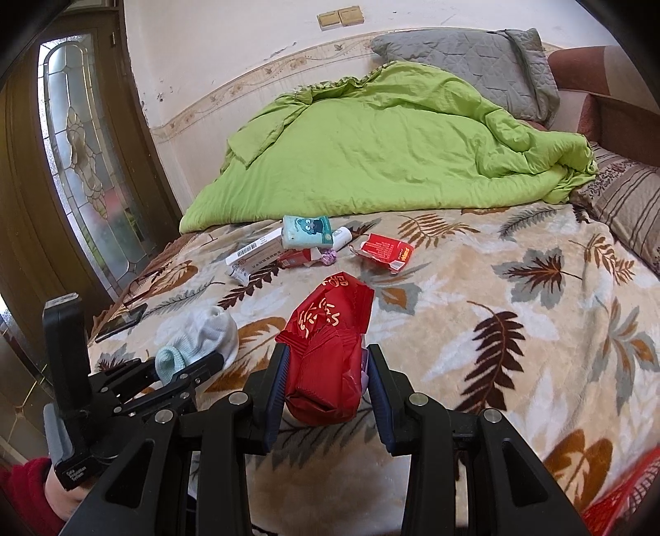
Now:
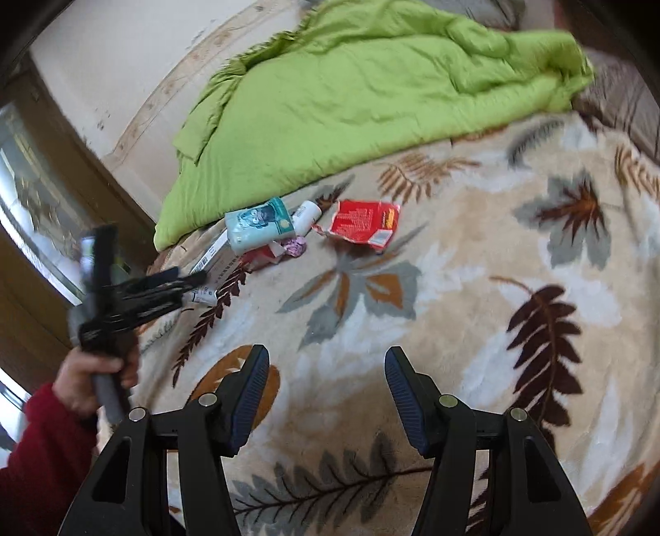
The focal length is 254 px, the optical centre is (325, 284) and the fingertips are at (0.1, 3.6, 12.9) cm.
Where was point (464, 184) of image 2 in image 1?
[463, 242]
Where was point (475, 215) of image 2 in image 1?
[466, 264]
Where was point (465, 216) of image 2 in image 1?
[459, 262]
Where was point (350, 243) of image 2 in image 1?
[375, 262]
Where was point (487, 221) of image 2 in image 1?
[473, 269]
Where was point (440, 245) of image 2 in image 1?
[437, 276]
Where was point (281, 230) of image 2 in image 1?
[324, 241]
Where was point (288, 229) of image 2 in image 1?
[330, 241]
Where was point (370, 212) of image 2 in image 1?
[391, 247]
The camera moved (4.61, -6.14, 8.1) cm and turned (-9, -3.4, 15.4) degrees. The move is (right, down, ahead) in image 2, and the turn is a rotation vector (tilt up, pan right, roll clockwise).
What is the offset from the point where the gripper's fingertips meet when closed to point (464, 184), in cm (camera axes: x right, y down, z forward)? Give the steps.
Same point in image 1: (463, 242)
Lens distortion: too large to triangulate
Depth ≈ 22.7 cm
Right of the camera ≈ 14.8 cm
Down from the camera ≈ -10.7 cm
From the fingertips = (right, down, depth) − fingertips = (14.8, -10.7, 22.7) − (0.1, 3.6, 12.9) = (14.7, -14.3, 9.8) cm
Is that point where the fingertips would close? no
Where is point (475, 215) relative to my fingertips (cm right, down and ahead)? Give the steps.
Same point in image 1: (466, 264)
Lens distortion: large, but it mostly cancels out here
Without the rotation = (466, 264) rotated by (9, 3.4, -15.4) degrees = (475, 180)
Disparity in y = 180 − 215 = -35 px
Pixels from centre = 180 − 284 = -104 px
Depth = (focal length × move down − pixels from centre × move ahead) / disparity = (254 × (-6.14) − (-104) × 8.1) / (-35) = (-1559.56 − (-842.4)) / (-35) = -717.16 / (-35) = 20.5 cm
Right of the camera ≈ 14.3 cm
Down from the camera ≈ -6.7 cm
From the fingertips = (right, down, depth) − fingertips = (14.3, -6.7, 20.5) − (0.1, 3.6, 12.9) = (14.2, -10.3, 7.6) cm
Is that point where the fingertips would close? no
